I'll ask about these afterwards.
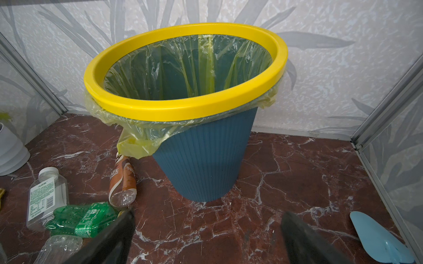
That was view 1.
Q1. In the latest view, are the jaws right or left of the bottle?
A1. Right

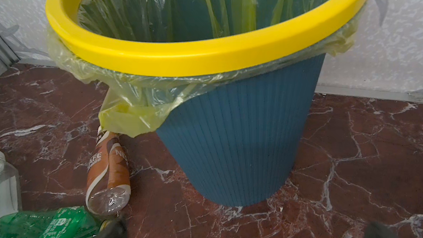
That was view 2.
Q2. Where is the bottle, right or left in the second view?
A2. Left

